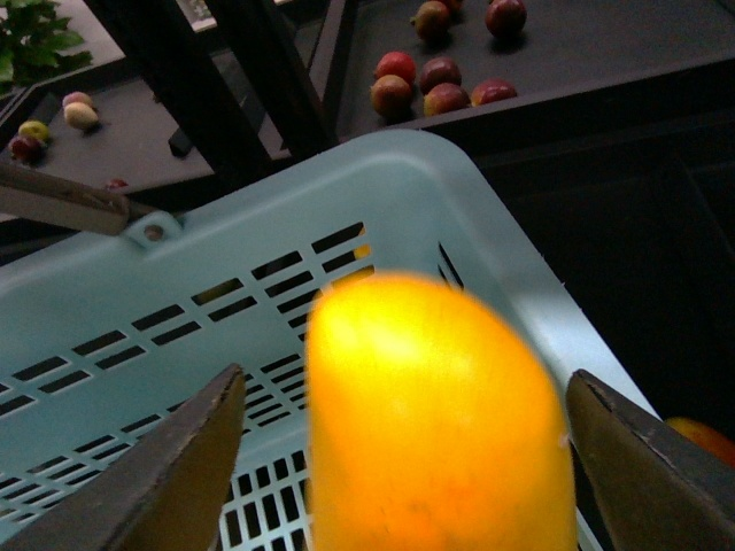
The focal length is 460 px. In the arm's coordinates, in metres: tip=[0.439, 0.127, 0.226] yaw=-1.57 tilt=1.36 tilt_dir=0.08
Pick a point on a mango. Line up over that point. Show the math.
Mango: pixel (436, 425)
Where the gripper would land: (403, 383)
Error right in the image ≈ 0.007 m
Error up in the image ≈ -0.013 m
Image right, in the arm's axes = (cos(yaw), sin(yaw)) = (cos(-1.57), sin(-1.57)) = (0.001, -1.000)
Image up, in the arm's axes = (-sin(yaw), cos(yaw)) = (1.000, 0.001)
Move = error right × image right + error up × image up = 0.007 × (0.001, -1.000) + (-0.013) × (1.000, 0.001) = (-0.013, -0.007) m
Goal = tip + move = (0.439, 0.127) + (-0.013, -0.007) = (0.426, 0.120) m
Distance to move = √((-0.013)² + (-0.007)²) = 0.015 m
Lined up to begin with (within 0.02 m)? 0.015 < 0.02, so yes
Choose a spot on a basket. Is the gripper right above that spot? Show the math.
Basket: pixel (286, 217)
Where the gripper would land: (403, 383)
Error right in the image ≈ -0.049 m
Error up in the image ≈ 0.101 m
Image right, in the arm's axes = (cos(yaw), sin(yaw)) = (cos(-1.57), sin(-1.57)) = (0.001, -1.000)
Image up, in the arm's axes = (-sin(yaw), cos(yaw)) = (1.000, 0.001)
Move = error right × image right + error up × image up = -0.049 × (0.001, -1.000) + 0.101 × (1.000, 0.001) = (0.101, 0.049) m
Goal = tip + move = (0.439, 0.127) + (0.101, 0.049) = (0.540, 0.176) m
Distance to move = √(0.101² + 0.049²) = 0.112 m
Lined up (within 0.02 m)? 0.112 ≥ 0.02, so no
